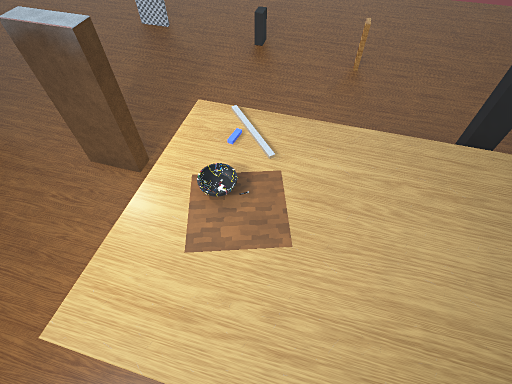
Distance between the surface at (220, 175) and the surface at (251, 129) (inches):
8.1
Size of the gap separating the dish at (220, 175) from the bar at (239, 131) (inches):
4.6
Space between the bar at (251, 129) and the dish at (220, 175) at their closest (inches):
4.9
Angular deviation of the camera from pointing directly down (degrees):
37
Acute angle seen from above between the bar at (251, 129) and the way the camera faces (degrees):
27
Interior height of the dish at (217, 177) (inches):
1.1
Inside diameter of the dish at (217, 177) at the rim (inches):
3.9
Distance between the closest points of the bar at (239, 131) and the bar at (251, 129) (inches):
0.8
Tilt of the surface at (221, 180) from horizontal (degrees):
1
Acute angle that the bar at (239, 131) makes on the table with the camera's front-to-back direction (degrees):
27
